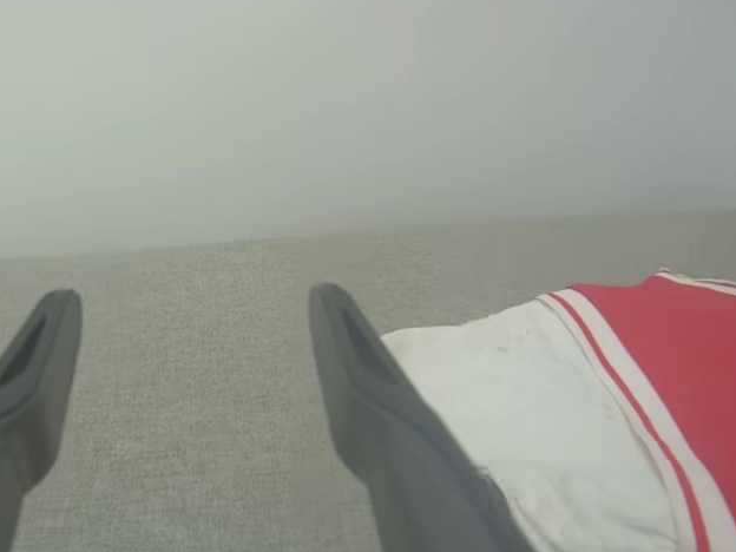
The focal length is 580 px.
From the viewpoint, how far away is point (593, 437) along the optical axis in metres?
0.26

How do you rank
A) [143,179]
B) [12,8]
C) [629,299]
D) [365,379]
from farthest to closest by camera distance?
[143,179] → [12,8] → [629,299] → [365,379]

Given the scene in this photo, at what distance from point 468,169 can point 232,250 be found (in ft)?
1.01

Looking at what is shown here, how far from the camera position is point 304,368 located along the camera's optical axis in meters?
0.28

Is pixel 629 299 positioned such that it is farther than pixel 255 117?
No

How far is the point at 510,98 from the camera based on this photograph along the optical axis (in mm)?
593

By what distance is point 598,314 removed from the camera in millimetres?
319

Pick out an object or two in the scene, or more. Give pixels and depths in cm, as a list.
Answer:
- pale wall (225, 34): 48.9 cm

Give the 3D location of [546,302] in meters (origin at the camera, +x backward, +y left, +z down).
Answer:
(-0.329, -0.089, 0.013)

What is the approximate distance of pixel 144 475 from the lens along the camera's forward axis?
0.22 metres

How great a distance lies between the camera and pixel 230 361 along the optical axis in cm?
28.4

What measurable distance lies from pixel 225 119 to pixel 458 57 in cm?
22.0

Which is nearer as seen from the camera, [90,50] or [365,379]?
[365,379]

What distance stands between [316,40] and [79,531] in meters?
0.45

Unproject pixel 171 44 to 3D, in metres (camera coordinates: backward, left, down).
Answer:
(-0.480, 0.169, -0.205)

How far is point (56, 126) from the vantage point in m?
0.49

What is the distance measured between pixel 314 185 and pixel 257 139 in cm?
7.6

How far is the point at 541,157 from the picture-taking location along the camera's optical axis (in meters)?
0.64
